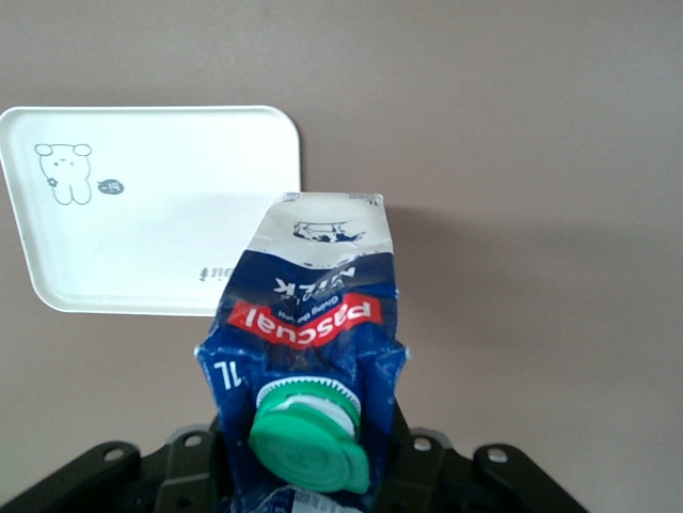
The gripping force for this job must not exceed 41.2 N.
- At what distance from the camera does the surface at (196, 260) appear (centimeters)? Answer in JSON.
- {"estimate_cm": 45.6}
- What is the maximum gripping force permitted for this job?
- The maximum permitted gripping force is 41.2 N.
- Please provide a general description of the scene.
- A blue and white Pascual milk carton with a green cap is situated between the black fingers of a gripper at the bottom of the view. Behind it and to the left, a white tray with a cartoon animal drawing rests on a plain, brownish-grey surface. The carton casts a soft shadow to the right.
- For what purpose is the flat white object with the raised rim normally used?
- It is normally used for holding or carrying items such as food and dishes.
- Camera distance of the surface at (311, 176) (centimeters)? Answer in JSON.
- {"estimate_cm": 42.1}
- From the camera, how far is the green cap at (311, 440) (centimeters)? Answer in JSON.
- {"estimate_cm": 10.9}
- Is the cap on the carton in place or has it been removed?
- The cap is in place on the carton.
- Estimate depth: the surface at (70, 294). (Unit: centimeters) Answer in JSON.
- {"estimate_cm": 48.0}
